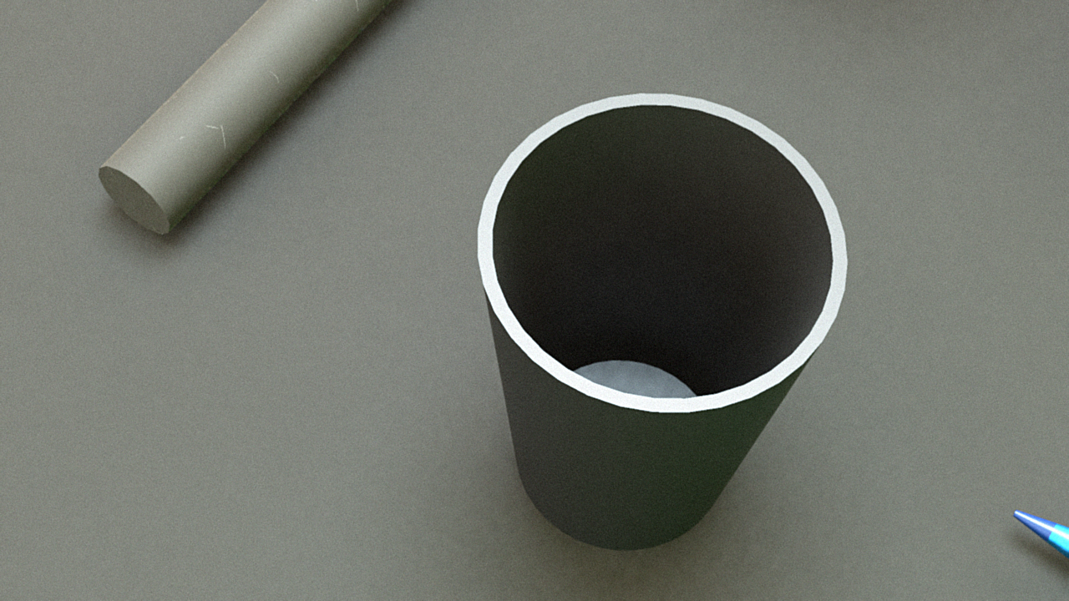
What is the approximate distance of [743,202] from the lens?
0.442 meters

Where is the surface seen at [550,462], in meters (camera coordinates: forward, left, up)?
(0.445, -0.004, -0.037)

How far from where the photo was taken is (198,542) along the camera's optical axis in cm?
48.3

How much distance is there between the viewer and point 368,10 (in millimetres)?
547

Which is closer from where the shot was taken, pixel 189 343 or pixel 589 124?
pixel 589 124

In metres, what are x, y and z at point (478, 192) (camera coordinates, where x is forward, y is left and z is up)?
(0.537, 0.016, 0.030)

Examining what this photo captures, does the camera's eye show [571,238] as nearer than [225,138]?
Yes

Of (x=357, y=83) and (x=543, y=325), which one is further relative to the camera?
(x=357, y=83)

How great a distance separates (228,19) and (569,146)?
0.172 metres

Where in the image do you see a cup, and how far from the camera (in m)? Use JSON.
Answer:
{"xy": [651, 305], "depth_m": 0.488}

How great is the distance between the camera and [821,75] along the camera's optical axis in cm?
56.2

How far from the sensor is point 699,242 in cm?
46.2

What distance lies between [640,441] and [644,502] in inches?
1.72

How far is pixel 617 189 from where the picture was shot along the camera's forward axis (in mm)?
450

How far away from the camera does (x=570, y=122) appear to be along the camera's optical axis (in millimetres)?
423

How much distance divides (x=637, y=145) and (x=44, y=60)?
0.203 metres

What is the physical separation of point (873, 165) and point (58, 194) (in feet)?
0.751

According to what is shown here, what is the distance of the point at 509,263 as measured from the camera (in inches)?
17.11
